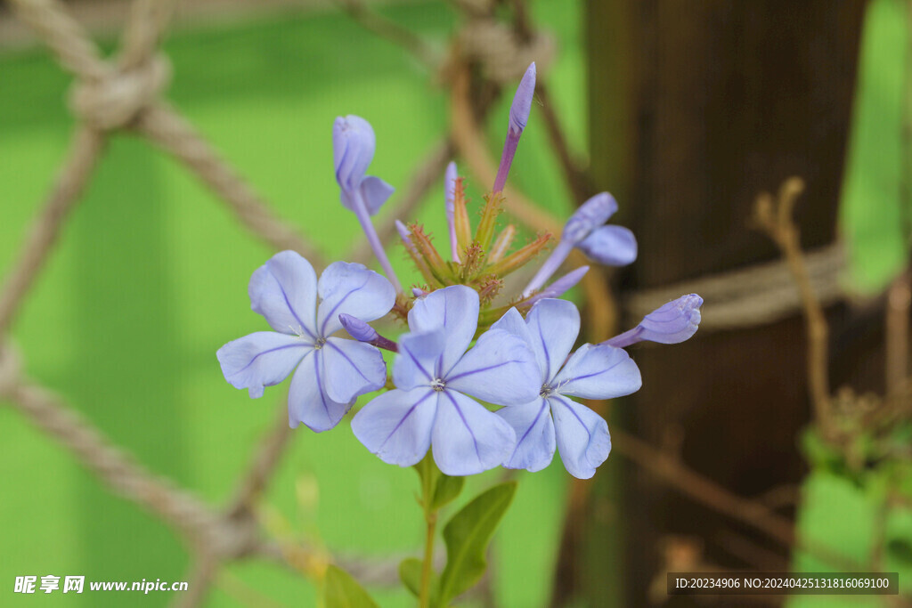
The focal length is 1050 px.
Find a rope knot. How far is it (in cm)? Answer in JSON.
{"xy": [120, 93], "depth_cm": 37.3}
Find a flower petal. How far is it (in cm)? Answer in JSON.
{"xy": [598, 374], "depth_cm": 20.3}
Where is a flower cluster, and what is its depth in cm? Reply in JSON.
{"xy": [454, 330], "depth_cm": 19.0}
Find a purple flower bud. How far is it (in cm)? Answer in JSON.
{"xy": [517, 125], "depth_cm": 20.8}
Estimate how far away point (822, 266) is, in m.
0.410
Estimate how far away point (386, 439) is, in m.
0.188
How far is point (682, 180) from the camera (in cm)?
38.6
